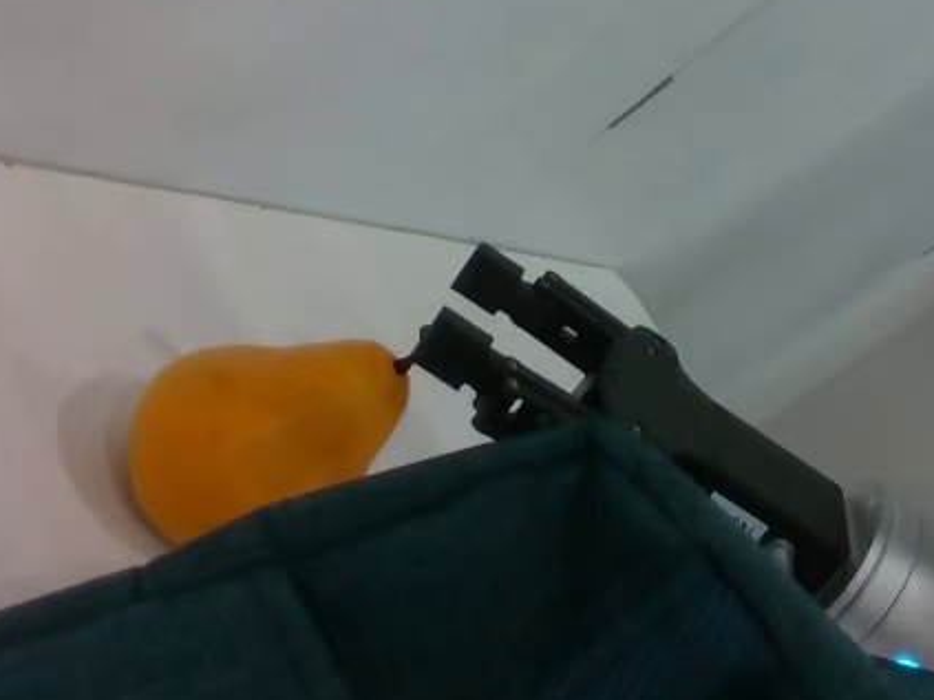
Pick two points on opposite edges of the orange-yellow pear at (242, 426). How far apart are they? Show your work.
Real span: about 8.2 cm
Opposite edges: (129, 470), (395, 369)
Apparent span = sqrt((395 - 129)^2 + (470 - 369)^2) = 285 px
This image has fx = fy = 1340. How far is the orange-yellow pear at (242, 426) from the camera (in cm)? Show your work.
Distance from the camera = focal length * real span / apparent span = 1340 * 8.2 / 285 = 38.6 cm
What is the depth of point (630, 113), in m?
0.683
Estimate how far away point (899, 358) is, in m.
1.616
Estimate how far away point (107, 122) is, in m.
0.466
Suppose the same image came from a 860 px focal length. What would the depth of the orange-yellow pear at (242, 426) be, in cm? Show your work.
Distance from the camera = focal length * real span / apparent span = 860 * 8.2 / 285 = 24.7 cm
